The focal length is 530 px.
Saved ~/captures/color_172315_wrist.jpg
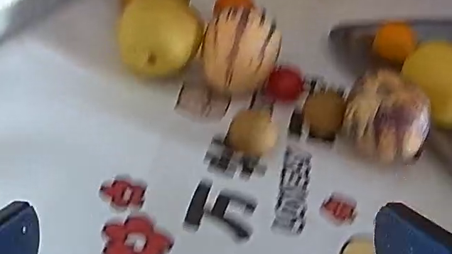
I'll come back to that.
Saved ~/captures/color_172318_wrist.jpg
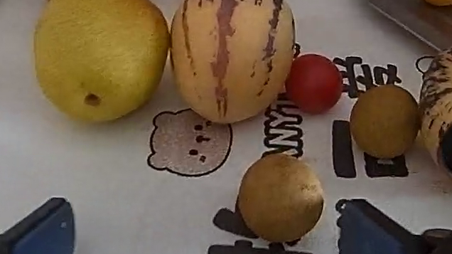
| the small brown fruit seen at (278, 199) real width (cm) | 2.7 |
